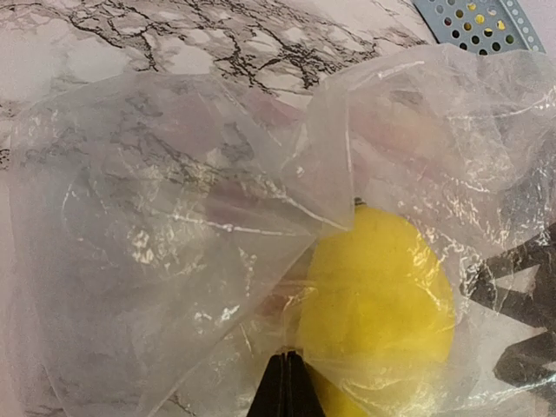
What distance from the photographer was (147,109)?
0.110 meters

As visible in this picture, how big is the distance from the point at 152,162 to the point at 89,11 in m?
0.093

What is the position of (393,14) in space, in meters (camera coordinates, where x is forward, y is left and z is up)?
(0.207, -0.099, 0.179)

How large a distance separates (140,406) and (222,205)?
0.092 meters

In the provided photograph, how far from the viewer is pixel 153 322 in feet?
0.329

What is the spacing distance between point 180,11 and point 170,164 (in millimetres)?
87

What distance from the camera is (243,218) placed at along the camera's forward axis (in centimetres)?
12.3

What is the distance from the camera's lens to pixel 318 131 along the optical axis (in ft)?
0.474

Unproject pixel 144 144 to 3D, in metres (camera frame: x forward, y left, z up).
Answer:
(0.108, 0.056, 0.028)

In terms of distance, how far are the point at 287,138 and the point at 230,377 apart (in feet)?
0.365

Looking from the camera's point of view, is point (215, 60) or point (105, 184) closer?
point (105, 184)

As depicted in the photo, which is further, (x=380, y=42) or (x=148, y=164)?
(x=380, y=42)

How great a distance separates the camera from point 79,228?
9.3 cm

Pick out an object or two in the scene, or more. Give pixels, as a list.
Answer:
- lemon (382, 304)
- clear film (174, 217)

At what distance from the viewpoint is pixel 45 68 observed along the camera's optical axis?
0.090 meters

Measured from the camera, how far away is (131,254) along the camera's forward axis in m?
0.101

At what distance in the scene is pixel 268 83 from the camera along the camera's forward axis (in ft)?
0.453

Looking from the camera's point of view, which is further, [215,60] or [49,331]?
[215,60]
